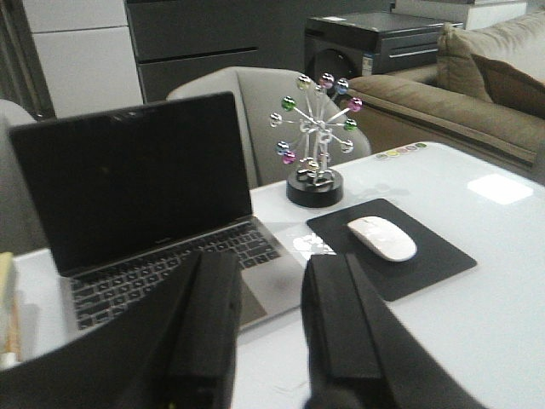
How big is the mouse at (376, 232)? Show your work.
Physical size ≈ 10.5 cm
Edges: (357, 218), (411, 258)
Size in pixels = √((411 − 357)² + (258 − 218)²) = 67 px
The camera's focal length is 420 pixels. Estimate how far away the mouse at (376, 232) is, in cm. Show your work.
Depth = focal length × physical size ÷ size in pixels = 420 × 10.5 ÷ 67 = 65.8 cm
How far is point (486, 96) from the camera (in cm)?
154.4
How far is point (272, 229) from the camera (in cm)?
67.8
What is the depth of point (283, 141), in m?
0.971
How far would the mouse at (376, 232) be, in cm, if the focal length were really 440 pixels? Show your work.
Depth = focal length × physical size ÷ size in pixels = 440 × 10.5 ÷ 67 = 69.0 cm
